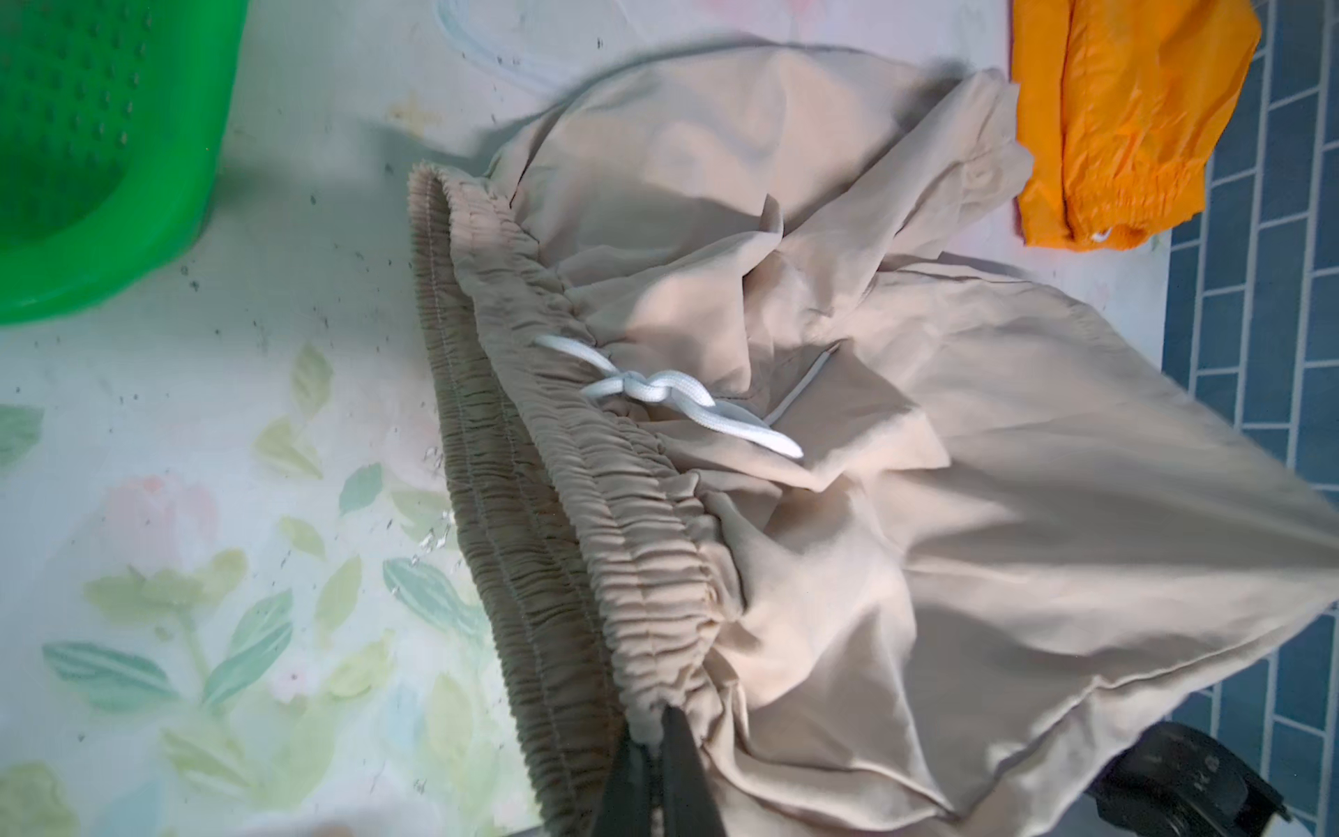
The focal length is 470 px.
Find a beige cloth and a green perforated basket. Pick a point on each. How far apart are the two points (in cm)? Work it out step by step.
Beige cloth: pixel (978, 562), depth ≈ 30.1 cm
Green perforated basket: pixel (114, 71), depth ≈ 19.0 cm
Gap in the image plane ≈ 47.4 cm
Depth gap = 30.1 - 19.0 = 11.1 cm
Distance = sqrt(gap in the image plane^2 + depth gap^2) = sqrt(47.4^2 + 11.1^2) = 48.7 cm
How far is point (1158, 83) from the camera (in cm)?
44.0
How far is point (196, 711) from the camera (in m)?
0.214
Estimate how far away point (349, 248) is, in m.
0.230
